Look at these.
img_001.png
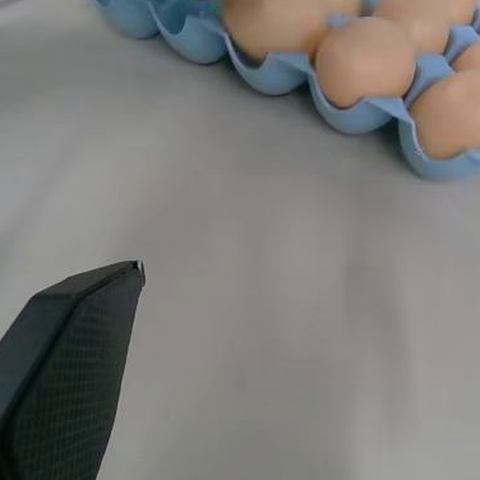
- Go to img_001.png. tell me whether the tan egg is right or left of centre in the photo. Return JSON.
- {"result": "right"}
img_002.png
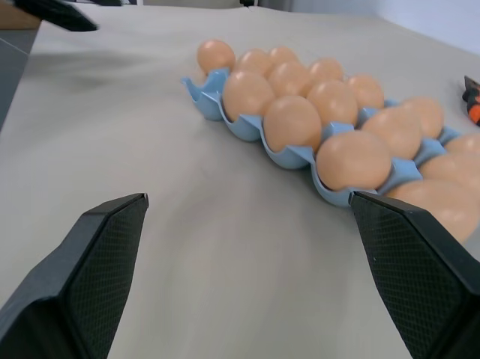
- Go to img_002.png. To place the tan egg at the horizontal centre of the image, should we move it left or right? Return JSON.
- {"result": "left"}
